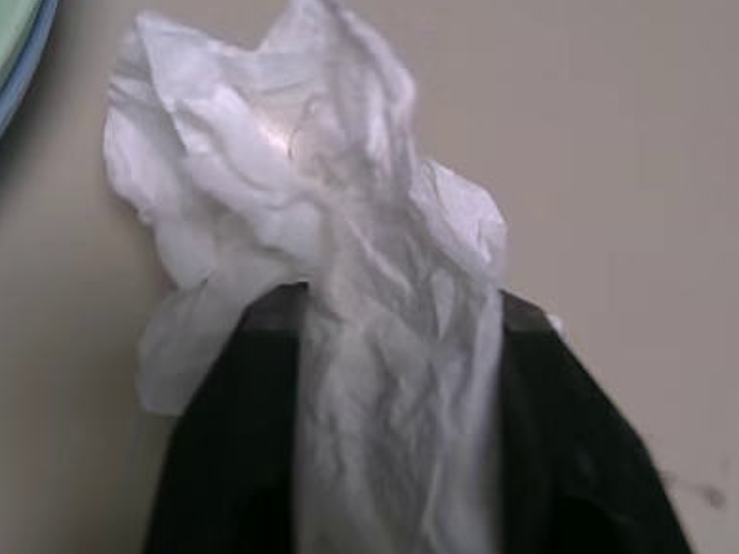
is there a crumpled white tissue here

yes

What's the front-to-back distance from the surface at 267,395 to the surface at 309,75, relative to the camera?

approximately 1.1 inches

